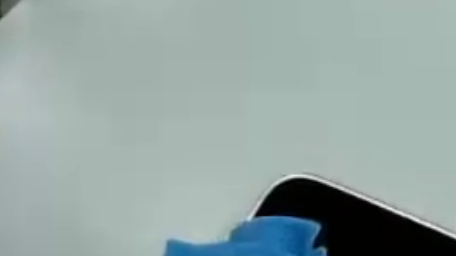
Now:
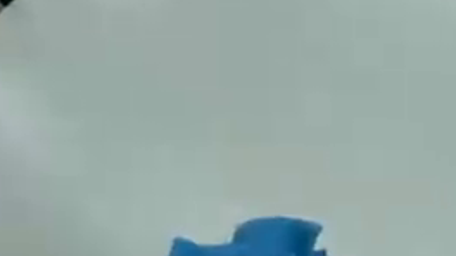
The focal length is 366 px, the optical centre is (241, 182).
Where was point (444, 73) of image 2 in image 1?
[443, 18]
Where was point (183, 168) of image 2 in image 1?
[222, 95]
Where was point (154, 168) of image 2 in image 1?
[195, 97]
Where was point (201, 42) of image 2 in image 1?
[229, 2]
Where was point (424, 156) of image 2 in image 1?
[429, 78]
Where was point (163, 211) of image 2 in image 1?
[205, 129]
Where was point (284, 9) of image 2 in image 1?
out of view
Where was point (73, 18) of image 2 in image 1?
out of view
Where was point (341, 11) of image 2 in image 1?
out of view
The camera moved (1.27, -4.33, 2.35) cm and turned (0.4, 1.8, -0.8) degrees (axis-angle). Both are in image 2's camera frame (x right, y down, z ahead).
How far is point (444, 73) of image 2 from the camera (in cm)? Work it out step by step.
Match in image 1: (443, 18)
Lens distortion: too large to triangulate
Estimated depth ≈ 18.4 cm
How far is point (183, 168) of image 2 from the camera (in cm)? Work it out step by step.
Match in image 1: (222, 95)
Lens distortion: small
Without the rotation = (222, 95) rotated by (-0.4, -1.8, 0.8) degrees = (212, 97)
Disparity in y = 97 − 168 = -71 px
Pixels from centre = 97 − 182 = -85 px
Depth = (focal length × move down − pixels from centre × move ahead) / disparity = (366 × (-4.33) − (-85) × 2.35) / (-71) = (-1584.78 − (-199.75)) / (-71) = -1385.03 / (-71) = 19.5 cm
